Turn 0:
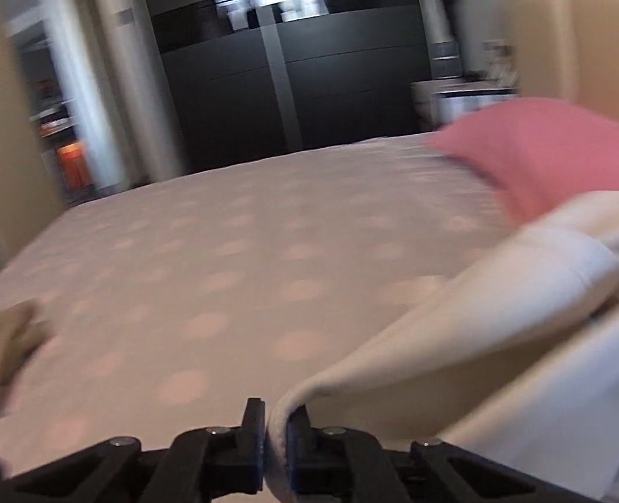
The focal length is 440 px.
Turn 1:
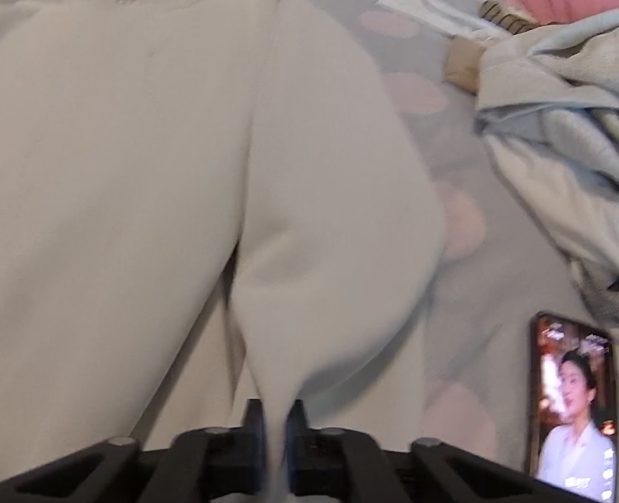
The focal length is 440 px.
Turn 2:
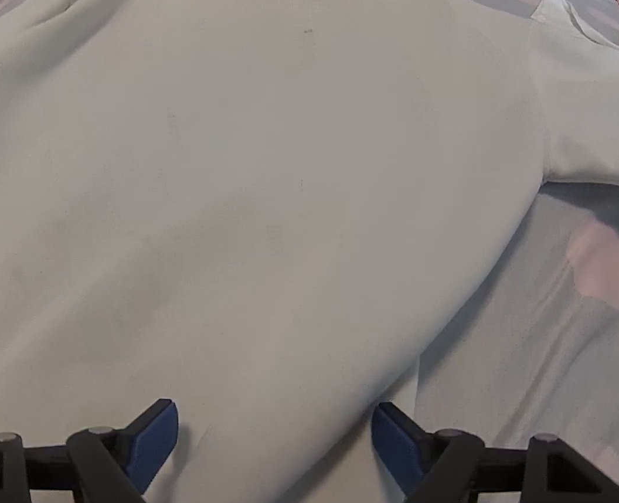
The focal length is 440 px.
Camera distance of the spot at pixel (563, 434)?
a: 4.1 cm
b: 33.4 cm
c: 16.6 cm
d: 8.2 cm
c: 16.6 cm
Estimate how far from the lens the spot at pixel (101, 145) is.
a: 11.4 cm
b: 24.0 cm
b: 24.0 cm
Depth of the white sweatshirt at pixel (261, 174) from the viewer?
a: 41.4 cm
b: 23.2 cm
b: 23.2 cm
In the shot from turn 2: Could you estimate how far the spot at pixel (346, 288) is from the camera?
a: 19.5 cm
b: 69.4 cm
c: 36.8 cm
a: 19.5 cm
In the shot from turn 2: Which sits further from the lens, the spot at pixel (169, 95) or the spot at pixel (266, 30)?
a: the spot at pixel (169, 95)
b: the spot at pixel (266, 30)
b: the spot at pixel (266, 30)
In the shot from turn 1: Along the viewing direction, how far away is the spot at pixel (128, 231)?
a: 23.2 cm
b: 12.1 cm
a: 23.2 cm
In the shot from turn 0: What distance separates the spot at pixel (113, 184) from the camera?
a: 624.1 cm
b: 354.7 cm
b: 354.7 cm
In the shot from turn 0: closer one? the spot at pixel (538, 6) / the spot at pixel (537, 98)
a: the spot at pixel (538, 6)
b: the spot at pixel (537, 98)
b: the spot at pixel (537, 98)
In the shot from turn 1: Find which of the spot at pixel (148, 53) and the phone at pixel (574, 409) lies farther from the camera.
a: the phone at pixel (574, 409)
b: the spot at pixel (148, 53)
b: the spot at pixel (148, 53)
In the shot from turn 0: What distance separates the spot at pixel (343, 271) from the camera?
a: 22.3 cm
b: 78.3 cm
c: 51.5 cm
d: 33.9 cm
b: 78.3 cm
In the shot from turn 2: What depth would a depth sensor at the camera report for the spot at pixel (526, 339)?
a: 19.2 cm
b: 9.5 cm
a: 19.2 cm
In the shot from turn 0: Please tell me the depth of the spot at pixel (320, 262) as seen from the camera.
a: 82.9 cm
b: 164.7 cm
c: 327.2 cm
a: 82.9 cm
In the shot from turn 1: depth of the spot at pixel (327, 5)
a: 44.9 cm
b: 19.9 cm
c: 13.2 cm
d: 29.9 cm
a: 44.9 cm
